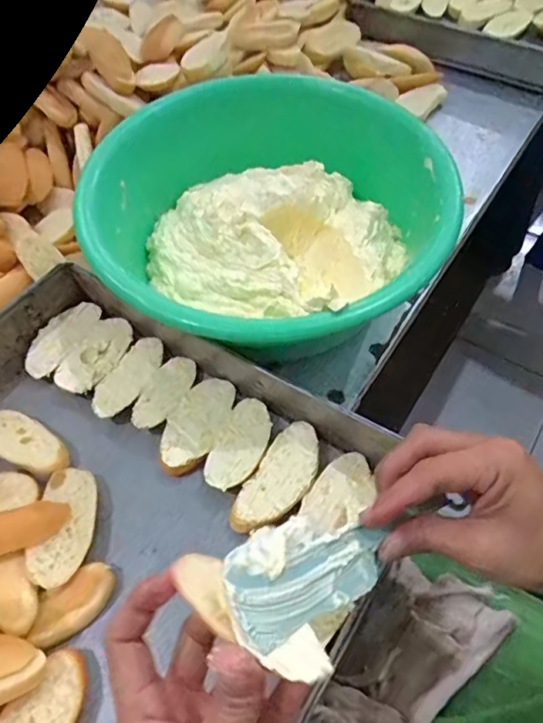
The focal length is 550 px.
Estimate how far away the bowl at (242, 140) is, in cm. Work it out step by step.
Opposite edges: (74, 210), (464, 210)
Physical span ≈ 35.2 cm
Span in pixels = 464 − 74 = 390 px
Distance from the camera = focal length × physical span / span in pixels = 550 × 35.2 / 390 = 49.6 cm
